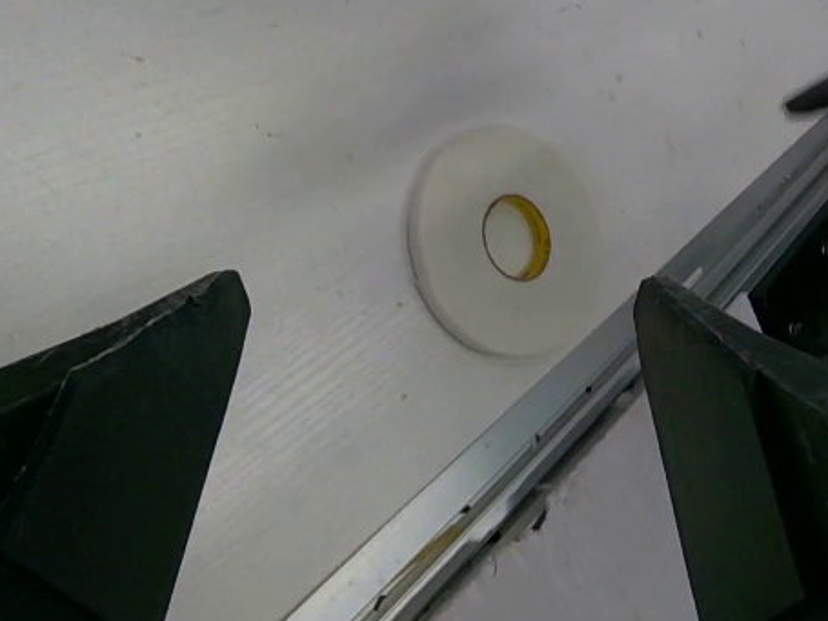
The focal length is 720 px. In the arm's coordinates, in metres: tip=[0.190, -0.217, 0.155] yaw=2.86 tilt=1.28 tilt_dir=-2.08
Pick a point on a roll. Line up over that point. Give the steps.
Roll: pixel (503, 224)
Where the gripper would land: (216, 351)
Error right in the picture ≈ 0.129 m
Error up in the picture ≈ 0.070 m
Picture right, in the arm's axes = (cos(yaw), sin(yaw)) = (cos(2.86), sin(2.86)) = (-0.961, 0.278)
Picture up, in the arm's axes = (-sin(yaw), cos(yaw)) = (-0.278, -0.961)
Move = error right × picture right + error up × picture up = 0.129 × (-0.961, 0.278) + 0.070 × (-0.278, -0.961) = (-0.143, -0.031) m
New position = tip + move = (0.190, -0.217) + (-0.143, -0.031) = (0.047, -0.248) m
Length of the move = √((-0.143)² + (-0.031)²) = 0.146 m
Lined up before moving (within 0.02 m)? 0.146 ≥ 0.02, so no
